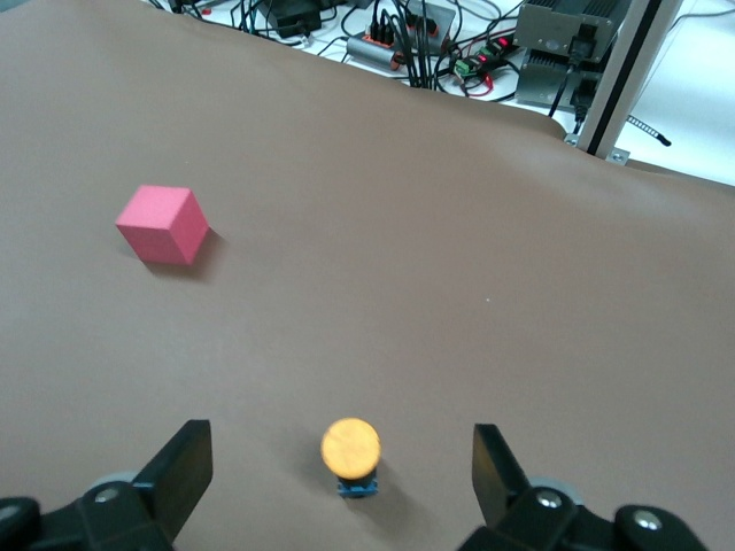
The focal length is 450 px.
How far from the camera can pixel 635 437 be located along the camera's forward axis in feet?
1.163

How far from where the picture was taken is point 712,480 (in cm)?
33.4

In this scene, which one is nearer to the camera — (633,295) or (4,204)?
(633,295)

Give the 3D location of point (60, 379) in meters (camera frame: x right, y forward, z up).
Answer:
(-0.291, 0.412, -0.093)

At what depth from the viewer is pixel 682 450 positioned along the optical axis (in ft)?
1.138

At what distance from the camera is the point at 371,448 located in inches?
11.30

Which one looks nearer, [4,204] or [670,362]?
[670,362]

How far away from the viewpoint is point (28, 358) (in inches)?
16.80

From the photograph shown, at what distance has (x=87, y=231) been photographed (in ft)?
1.725

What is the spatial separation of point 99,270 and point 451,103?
1.649 ft

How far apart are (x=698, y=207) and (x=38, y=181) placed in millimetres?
815

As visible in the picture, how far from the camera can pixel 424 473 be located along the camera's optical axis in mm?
347

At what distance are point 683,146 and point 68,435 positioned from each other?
75.5 centimetres

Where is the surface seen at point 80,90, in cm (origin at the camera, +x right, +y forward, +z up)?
(-47.2, 71.7, 31.0)

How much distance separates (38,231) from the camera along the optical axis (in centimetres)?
53.0

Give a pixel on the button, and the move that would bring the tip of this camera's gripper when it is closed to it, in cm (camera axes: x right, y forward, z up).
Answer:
(350,451), offset (-0.3, 12.3, -4.8)

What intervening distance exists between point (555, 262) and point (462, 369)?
161 mm

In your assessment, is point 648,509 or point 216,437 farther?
point 216,437
